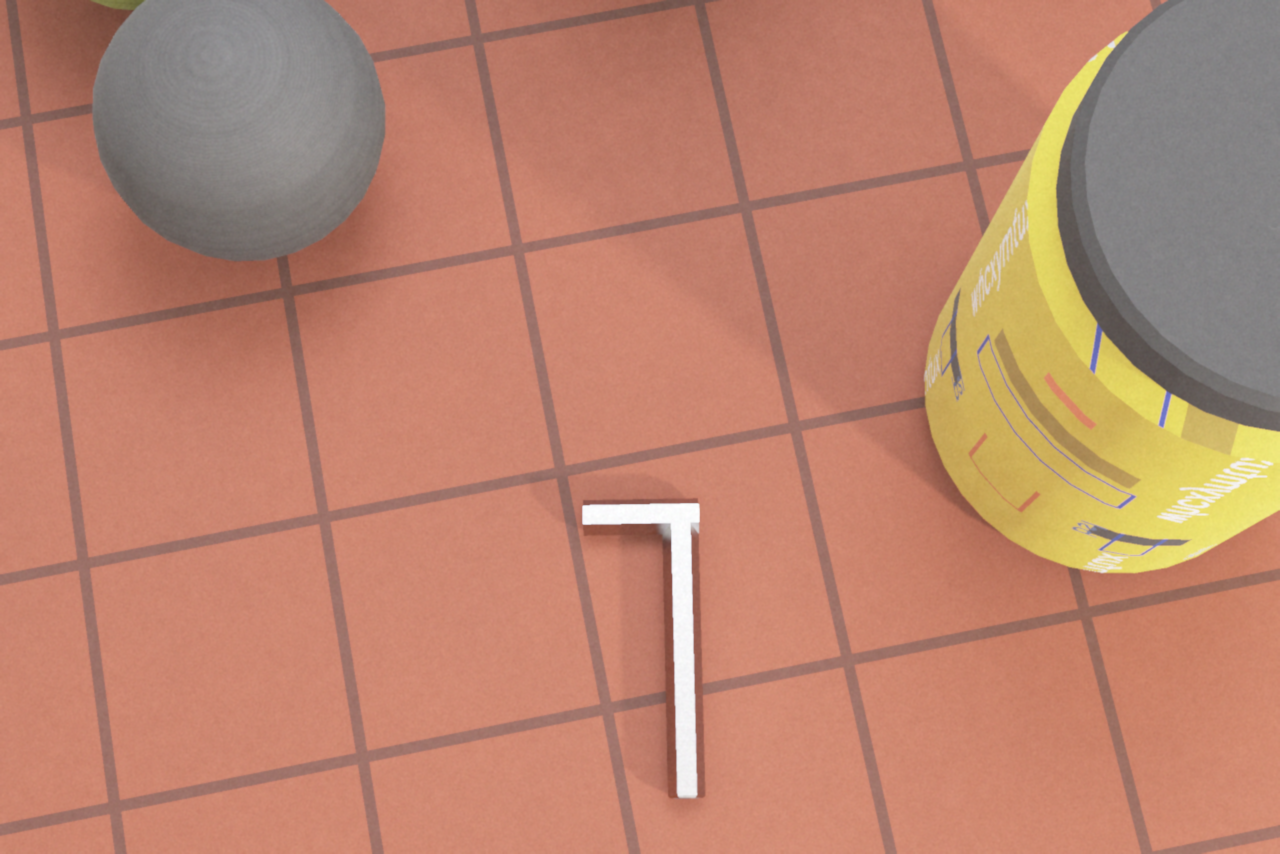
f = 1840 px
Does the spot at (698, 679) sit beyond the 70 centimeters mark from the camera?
no
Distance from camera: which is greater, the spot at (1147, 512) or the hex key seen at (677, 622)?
I think the hex key seen at (677, 622).
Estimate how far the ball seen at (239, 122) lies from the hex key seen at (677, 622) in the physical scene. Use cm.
Approximately 14.9 centimeters.
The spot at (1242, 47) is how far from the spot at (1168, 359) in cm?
About 5.7 centimeters.
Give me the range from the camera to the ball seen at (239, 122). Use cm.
It's roughly 39.7 centimeters from the lens.
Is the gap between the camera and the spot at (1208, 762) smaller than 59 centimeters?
yes
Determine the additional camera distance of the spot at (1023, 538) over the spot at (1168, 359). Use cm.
The gap is 12.3 centimeters.
